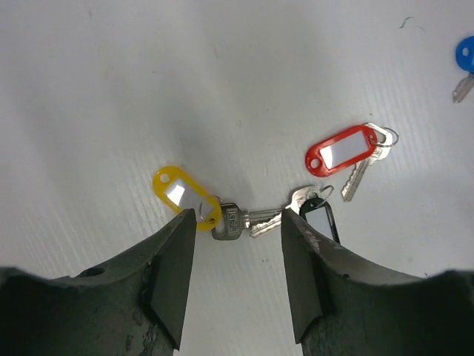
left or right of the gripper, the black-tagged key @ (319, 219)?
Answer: right
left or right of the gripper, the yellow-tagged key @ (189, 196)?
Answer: left
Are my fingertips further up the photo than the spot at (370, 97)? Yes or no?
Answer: No.
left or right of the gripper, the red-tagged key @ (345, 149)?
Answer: right
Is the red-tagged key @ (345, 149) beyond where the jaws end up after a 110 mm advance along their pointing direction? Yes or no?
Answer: No.
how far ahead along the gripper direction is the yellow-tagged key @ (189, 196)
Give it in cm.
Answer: 2.5
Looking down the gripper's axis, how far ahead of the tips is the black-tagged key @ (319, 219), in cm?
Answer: 1.8
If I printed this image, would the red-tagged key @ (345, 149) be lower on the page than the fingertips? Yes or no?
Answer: No.
